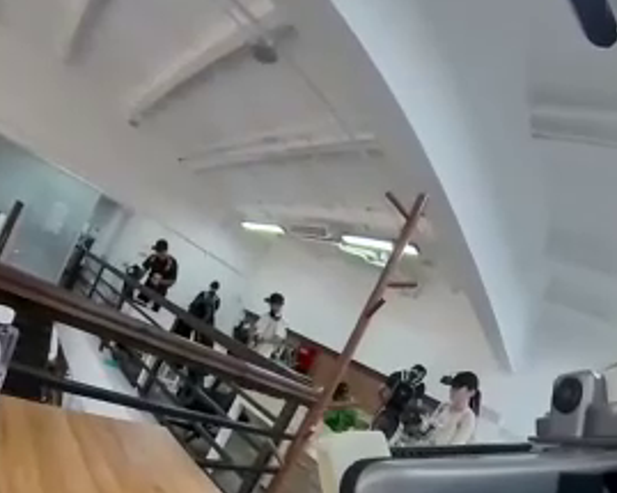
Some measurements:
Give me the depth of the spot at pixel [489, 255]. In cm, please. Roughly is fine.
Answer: Maybe 225 centimeters.
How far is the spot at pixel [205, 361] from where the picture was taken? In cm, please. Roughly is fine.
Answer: Roughly 99 centimeters.
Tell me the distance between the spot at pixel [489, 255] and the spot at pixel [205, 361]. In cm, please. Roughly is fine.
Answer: roughly 200 centimeters
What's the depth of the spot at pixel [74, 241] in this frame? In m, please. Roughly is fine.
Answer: I'd estimate 5.01 meters.
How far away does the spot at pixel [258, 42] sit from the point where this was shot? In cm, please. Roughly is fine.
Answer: 236 centimeters from the camera.
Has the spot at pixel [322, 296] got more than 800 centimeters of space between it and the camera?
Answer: No.
